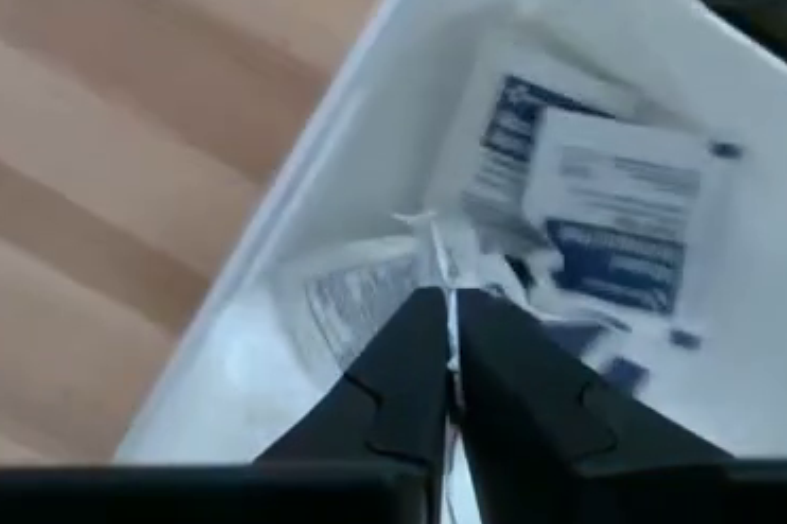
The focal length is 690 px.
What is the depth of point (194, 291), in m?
0.177
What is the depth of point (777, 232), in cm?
17.7
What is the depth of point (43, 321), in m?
0.174
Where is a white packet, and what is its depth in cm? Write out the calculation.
Position in the image: (527, 79)
Edges: (471, 214), (567, 62)
Size in the image = sqrt((567 - 471)**2 + (214 - 62)**2) = 180 px
Actual size ~ 4.4 cm
Depth = focal length * actual size / size in the image = 690 * 4.4 / 180 = 16.9 cm
